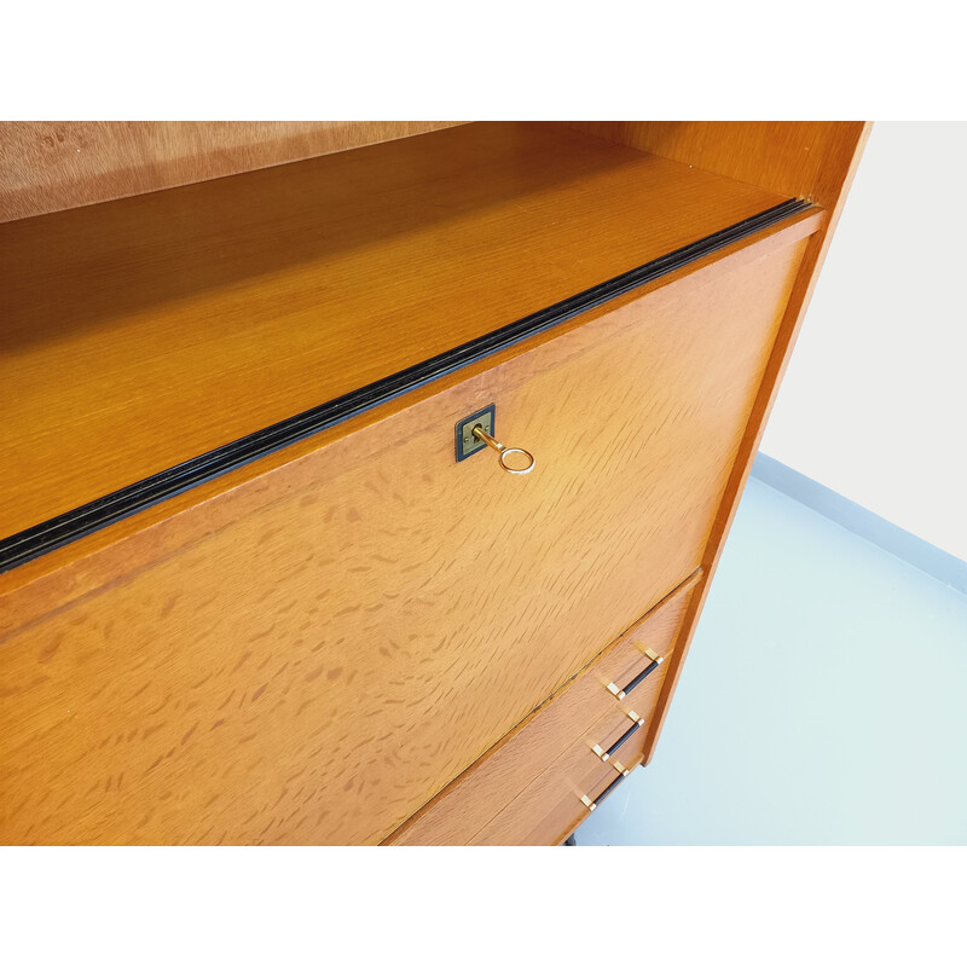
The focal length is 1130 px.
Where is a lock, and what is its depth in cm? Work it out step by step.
Location: (468, 432)
Endpoints: (457, 462), (492, 404)
Span in the image = sqrt((492 - 457)^2 + (462 - 404)^2) = 68 px
Actual span: about 5.0 cm
Distance = focal length * actual span / span in the image = 1130 * 5.0 / 68 = 83.1 cm
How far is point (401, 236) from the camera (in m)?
0.933
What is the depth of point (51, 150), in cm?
91.5
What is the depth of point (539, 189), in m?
1.023
